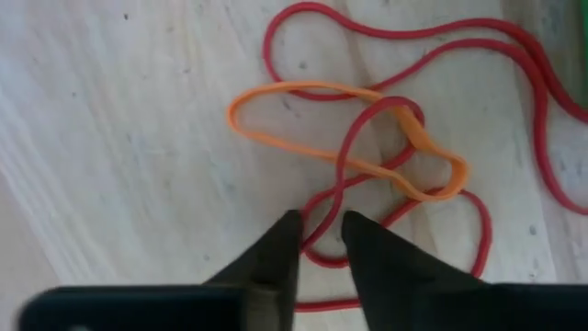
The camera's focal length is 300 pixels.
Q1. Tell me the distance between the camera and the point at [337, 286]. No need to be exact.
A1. about 97 millimetres

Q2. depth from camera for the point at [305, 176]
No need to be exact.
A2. about 88 millimetres

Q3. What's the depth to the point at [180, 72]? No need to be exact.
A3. about 82 millimetres

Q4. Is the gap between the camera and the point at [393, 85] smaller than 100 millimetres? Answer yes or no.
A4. yes

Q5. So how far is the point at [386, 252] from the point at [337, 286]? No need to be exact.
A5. about 32 millimetres

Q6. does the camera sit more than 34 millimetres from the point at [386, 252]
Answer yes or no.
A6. yes

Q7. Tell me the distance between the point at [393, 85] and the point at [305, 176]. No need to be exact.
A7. about 35 millimetres

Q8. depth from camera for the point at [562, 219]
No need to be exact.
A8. about 89 millimetres

